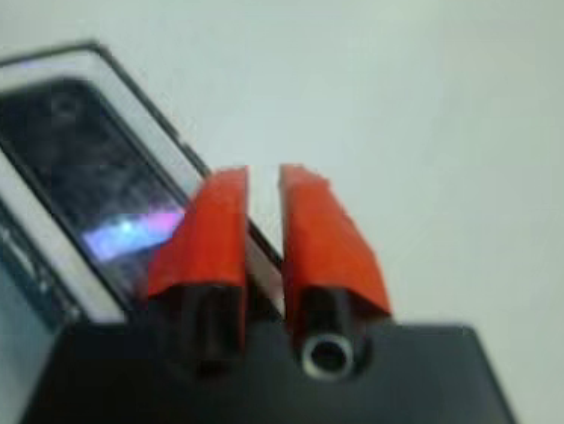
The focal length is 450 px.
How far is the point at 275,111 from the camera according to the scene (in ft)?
0.544

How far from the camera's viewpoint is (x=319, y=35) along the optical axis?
7.95 inches

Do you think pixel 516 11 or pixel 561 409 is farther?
pixel 516 11

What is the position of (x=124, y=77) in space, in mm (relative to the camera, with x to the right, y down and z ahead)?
(-40, -34, 113)

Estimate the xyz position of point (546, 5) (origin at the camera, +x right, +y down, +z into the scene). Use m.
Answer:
(0.193, -0.151, 0.340)

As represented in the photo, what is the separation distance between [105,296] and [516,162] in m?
0.200

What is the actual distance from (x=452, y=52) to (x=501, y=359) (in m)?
0.164

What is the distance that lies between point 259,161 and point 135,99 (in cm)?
5.0

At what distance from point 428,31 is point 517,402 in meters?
0.185

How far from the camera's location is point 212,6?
18.0cm

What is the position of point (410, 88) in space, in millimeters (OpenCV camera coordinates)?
(59, -57, 211)

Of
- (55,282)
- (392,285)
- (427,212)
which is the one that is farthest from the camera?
(427,212)

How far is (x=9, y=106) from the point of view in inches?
3.76

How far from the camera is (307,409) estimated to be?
51 mm

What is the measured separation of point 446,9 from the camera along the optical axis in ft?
0.878

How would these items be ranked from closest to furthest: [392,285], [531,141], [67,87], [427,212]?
[67,87]
[392,285]
[427,212]
[531,141]

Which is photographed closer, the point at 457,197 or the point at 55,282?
the point at 55,282

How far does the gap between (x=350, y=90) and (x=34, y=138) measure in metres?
0.132

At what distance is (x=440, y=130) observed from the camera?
0.672ft

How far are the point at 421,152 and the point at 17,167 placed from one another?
15.1 centimetres

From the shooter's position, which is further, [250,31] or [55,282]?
[250,31]

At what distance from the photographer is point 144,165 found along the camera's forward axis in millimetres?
103

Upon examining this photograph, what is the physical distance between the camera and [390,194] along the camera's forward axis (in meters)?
0.170
